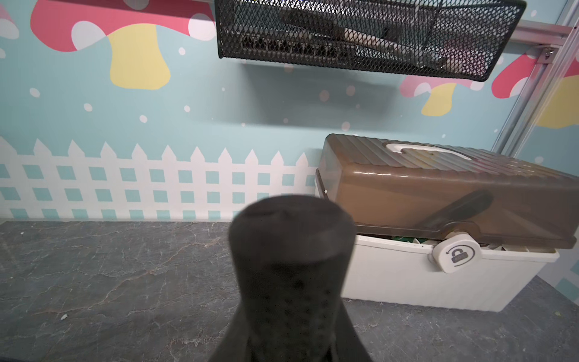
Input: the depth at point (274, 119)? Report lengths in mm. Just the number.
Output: 444
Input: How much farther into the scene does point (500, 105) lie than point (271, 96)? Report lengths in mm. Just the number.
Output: 65
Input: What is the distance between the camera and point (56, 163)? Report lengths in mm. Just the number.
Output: 423
